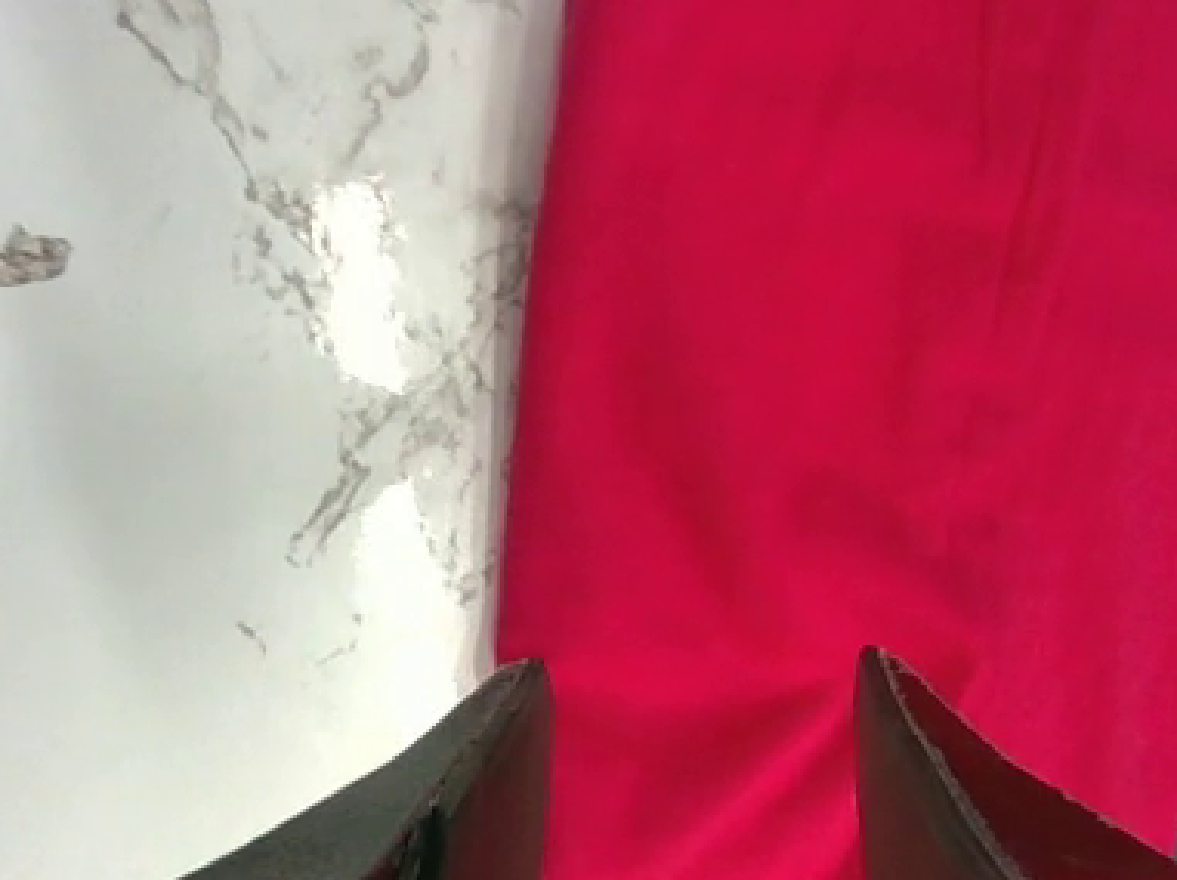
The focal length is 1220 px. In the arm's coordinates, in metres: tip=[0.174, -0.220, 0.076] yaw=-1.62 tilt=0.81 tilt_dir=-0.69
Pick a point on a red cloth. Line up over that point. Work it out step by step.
Red cloth: at (956, 118)
Going straight down, the gripper lands at: (485, 560)
Gap right in the picture ≈ 0.093 m
Gap up in the picture ≈ 0.074 m
Picture right, in the arm's axes = (cos(yaw), sin(yaw)) = (cos(-1.62), sin(-1.62)) = (-0.049, -0.999)
Picture up, in the arm's axes = (-sin(yaw), cos(yaw)) = (0.999, -0.049)
Move = gap right × picture right + gap up × picture up = 0.093 × (-0.049, -0.999) + 0.074 × (0.999, -0.049) = (0.069, -0.097) m
Target = tip + move = (0.174, -0.220) + (0.069, -0.097) = (0.243, -0.317) m
Distance to move = √(0.069² + (-0.097)²) = 0.119 m
Lined up already (within 0.02 m)? 0.119 ≥ 0.02, so no
